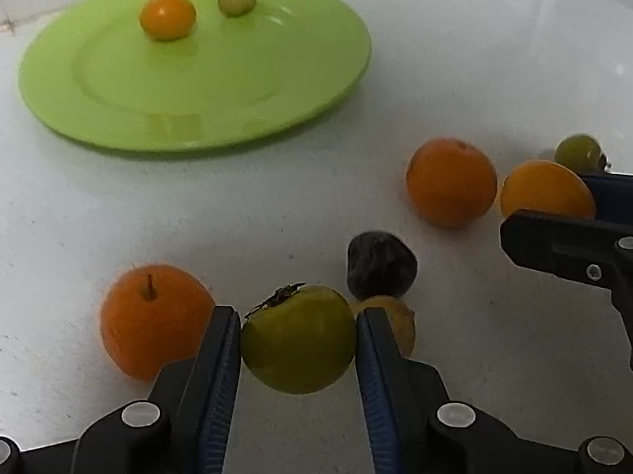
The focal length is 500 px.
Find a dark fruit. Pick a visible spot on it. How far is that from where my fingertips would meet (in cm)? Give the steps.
Where the fingertips would meet: at (296, 324), depth ~ 13.1 cm
Dark fruit: at (382, 264), depth ~ 17.7 cm
Forward = object depth - fingertip depth = 17.7 - 13.1 = 4.6 cm
Right of the fingertips ~ 3.1 cm
Down from the fingertips ~ -0.9 cm
Straight-line distance = sqrt(forward**2 + right**2 + down**2) = sqrt(4.6**2 + 3.1**2 + (-0.9)**2) = 5.6 cm
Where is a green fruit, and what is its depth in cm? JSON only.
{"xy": [300, 341], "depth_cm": 10.9}
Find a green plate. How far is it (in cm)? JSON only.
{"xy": [251, 76], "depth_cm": 28.8}
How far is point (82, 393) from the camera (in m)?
0.156
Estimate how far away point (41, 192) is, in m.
0.223
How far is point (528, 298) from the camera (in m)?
0.192
